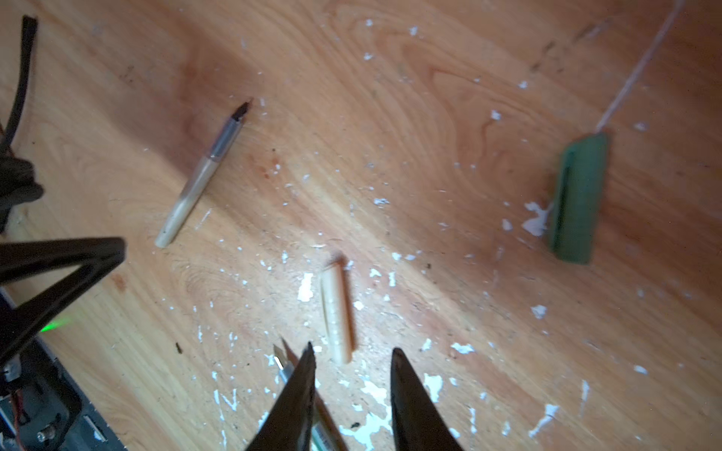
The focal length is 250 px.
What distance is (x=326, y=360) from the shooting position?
0.563 ft

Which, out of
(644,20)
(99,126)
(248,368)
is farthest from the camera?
(99,126)

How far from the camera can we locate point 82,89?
0.218m

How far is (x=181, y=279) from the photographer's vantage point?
7.91 inches

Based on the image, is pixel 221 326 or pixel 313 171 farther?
pixel 221 326

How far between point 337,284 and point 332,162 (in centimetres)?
7.2

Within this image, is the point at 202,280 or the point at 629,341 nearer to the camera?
the point at 629,341

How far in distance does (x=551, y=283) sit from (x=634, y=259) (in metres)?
0.037

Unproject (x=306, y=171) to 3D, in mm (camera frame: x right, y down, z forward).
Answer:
(-30, -29, 167)

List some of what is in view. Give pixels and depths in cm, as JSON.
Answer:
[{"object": "beige cap", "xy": [335, 312], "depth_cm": 15.6}]

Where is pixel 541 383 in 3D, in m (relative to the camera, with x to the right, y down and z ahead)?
(0.103, 0.084, 0.138)

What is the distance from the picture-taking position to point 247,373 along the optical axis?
0.189 metres

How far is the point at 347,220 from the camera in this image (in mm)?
161

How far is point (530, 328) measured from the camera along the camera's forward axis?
0.452 ft

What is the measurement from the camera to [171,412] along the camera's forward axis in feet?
0.695

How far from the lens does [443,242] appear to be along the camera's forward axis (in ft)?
0.482

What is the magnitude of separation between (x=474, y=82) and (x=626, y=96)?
69mm

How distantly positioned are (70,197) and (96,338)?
0.123m
